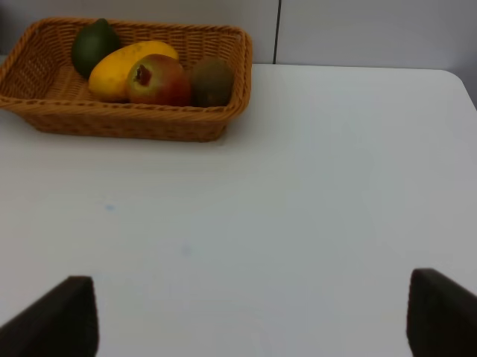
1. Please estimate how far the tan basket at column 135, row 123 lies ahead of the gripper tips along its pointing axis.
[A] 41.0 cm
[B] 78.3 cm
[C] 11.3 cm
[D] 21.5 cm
A
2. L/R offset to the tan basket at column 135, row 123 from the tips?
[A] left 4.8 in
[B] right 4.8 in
A
